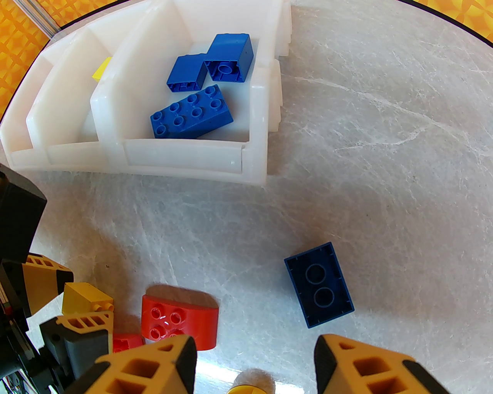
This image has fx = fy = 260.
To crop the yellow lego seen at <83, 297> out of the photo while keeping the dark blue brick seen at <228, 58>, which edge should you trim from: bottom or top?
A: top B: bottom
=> B
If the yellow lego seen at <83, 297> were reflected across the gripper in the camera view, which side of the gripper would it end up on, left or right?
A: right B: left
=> A
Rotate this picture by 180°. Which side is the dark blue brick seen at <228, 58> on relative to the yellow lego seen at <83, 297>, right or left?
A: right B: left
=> B
